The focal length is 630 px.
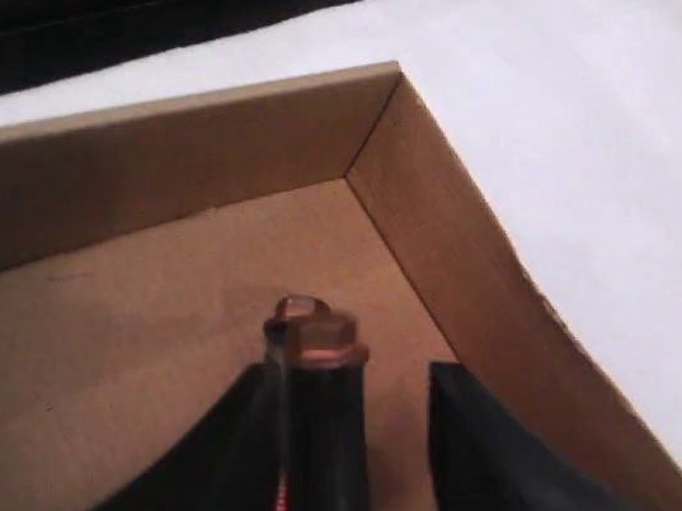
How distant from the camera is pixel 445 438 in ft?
0.29

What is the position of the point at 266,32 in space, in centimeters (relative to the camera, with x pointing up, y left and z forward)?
(9.1, 3.1, 25.6)

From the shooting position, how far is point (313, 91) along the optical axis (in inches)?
7.00

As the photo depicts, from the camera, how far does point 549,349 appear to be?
0.577 feet

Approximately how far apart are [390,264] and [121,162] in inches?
3.96

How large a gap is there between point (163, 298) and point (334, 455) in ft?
0.31

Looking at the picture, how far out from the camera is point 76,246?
0.594ft

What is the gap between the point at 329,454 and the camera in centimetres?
10.9

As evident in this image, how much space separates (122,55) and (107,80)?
0.01 m

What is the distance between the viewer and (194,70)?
0.23m

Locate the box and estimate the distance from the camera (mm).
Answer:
(474, 271), 191 mm

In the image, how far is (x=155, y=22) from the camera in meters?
0.24

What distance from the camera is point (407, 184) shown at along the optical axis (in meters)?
0.21

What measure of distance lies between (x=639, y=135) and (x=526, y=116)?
7.2 centimetres

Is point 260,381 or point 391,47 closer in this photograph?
point 260,381

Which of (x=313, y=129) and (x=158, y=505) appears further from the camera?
(x=313, y=129)

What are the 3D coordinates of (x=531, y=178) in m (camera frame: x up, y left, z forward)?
(0.034, -0.084, 0.276)

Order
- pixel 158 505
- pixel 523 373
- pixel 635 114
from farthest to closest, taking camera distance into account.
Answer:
pixel 635 114 → pixel 523 373 → pixel 158 505
